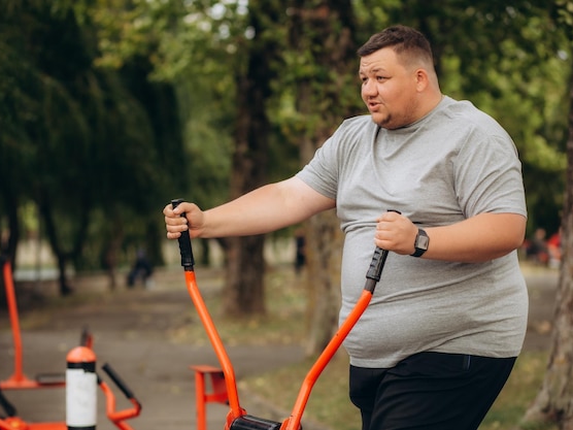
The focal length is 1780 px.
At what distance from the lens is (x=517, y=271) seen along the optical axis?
5442 millimetres

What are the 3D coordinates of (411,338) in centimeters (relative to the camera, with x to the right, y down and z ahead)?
(37, 37, 527)

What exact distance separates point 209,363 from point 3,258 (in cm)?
855

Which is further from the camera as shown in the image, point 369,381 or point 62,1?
point 62,1

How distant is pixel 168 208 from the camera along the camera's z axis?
5.61 m

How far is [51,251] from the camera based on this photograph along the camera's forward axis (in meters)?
47.9

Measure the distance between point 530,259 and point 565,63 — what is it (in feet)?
166

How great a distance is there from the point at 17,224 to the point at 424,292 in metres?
33.2

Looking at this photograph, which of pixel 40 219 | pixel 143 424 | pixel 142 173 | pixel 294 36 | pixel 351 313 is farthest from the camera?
pixel 40 219

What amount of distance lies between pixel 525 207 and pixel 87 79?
24560 millimetres

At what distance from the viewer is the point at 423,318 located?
5245mm

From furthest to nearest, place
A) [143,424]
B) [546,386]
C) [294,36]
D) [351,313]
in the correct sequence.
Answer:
[294,36]
[143,424]
[546,386]
[351,313]

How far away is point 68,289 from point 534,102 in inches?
742

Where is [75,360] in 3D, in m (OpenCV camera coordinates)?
(-0.77, 0.53, 6.50)

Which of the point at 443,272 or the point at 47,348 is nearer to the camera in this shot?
the point at 443,272

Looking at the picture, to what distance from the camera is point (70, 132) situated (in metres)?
28.0

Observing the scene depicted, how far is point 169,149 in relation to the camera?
35.0 m

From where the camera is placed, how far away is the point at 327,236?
16909mm

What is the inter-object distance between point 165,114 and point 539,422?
24.5m

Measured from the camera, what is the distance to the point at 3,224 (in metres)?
55.3

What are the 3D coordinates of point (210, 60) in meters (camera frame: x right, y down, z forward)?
(-1.19, -2.43, 27.99)

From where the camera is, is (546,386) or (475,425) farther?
(546,386)

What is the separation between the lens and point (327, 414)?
1320 centimetres
